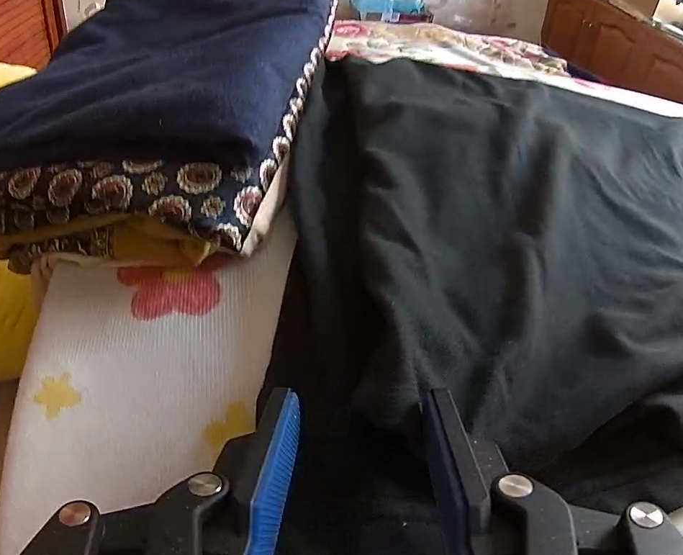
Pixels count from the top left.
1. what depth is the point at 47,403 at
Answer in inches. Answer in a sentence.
Looking through the camera, the point at 47,403 is about 5.2in away.
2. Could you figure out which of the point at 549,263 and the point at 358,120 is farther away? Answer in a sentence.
Between the point at 549,263 and the point at 358,120, the object deeper in the scene is the point at 358,120.
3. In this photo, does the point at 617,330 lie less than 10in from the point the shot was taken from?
yes
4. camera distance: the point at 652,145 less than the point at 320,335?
no
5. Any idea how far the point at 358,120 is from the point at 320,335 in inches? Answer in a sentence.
As the crow flies, the point at 358,120 to the point at 320,335 is 5.2in.
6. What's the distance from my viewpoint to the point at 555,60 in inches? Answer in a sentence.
The point at 555,60 lies at roughly 47.6in from the camera.
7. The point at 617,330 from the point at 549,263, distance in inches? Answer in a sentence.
In the real scene, the point at 617,330 and the point at 549,263 are separated by 1.6in, point to point.
